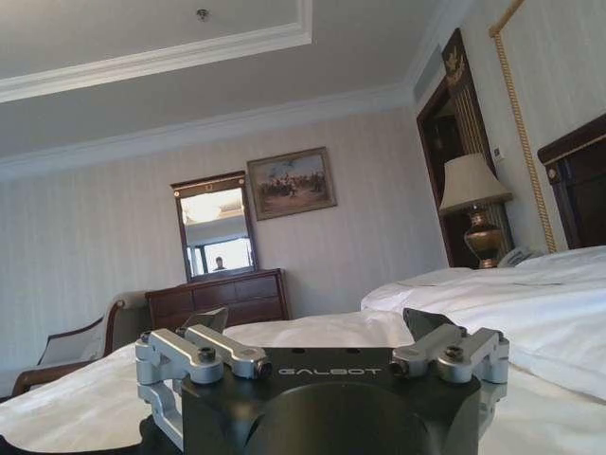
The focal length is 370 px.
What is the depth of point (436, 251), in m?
3.493
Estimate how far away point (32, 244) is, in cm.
361.2
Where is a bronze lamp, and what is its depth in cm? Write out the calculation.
Position in the image: (472, 187)
Edges: (446, 164), (502, 240)
Size in the image = √((502 − 446)² + (240 − 164)²) = 94 px
Physical size ≈ 57.1 cm
Depth = focal length × physical size / size in the image = 370 × 57.1 / 94 = 224.8 cm
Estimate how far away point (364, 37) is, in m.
2.841
